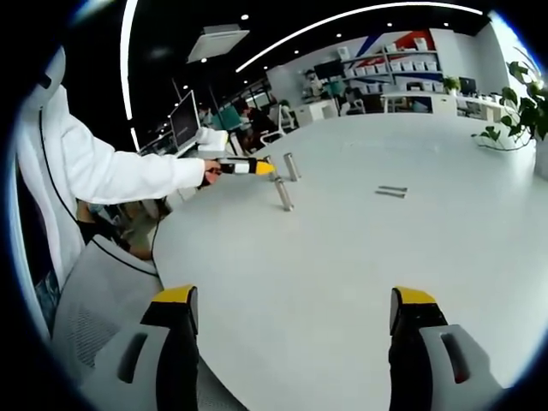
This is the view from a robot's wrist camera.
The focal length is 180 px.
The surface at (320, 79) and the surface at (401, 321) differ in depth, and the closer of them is the surface at (401, 321).
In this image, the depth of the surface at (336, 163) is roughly 0.427 m.
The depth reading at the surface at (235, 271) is 0.241 m.
